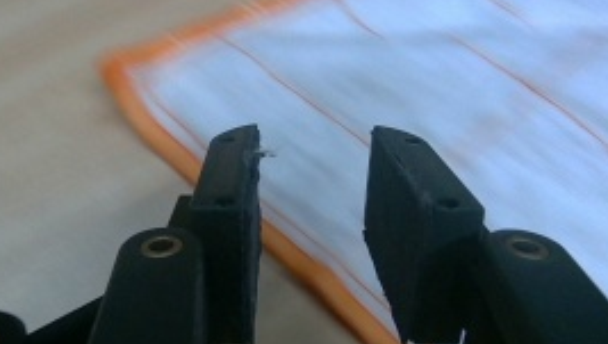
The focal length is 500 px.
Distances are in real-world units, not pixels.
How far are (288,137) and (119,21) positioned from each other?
76 mm

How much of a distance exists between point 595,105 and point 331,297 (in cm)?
11.0

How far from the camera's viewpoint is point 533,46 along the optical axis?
0.18m

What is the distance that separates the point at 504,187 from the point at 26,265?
0.14 metres

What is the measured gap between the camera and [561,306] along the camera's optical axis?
6.2 cm

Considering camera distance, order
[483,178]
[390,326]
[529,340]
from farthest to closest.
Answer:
[483,178]
[390,326]
[529,340]

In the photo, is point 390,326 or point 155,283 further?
point 390,326

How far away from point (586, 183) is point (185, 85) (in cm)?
12.9

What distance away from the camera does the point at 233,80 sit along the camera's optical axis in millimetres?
163

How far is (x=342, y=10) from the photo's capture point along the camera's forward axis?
179mm

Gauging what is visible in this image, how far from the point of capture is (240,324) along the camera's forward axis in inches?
3.23

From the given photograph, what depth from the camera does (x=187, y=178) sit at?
0.482 ft

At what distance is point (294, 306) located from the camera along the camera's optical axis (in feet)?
0.44

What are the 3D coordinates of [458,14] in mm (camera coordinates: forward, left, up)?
(182, -56, 57)

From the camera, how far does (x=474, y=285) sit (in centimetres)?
7.5

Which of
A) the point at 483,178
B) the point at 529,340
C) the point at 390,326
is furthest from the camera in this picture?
the point at 483,178

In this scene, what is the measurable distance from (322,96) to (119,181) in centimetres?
6.9

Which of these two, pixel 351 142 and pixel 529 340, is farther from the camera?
pixel 351 142

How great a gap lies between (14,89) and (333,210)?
111 mm

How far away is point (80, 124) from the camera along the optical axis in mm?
152

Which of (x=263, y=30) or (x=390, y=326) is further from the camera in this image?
(x=263, y=30)

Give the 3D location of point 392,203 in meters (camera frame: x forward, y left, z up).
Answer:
(0.089, -0.016, -0.006)

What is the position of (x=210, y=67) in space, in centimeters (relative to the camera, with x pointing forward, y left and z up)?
(16.4, 3.2, 3.6)
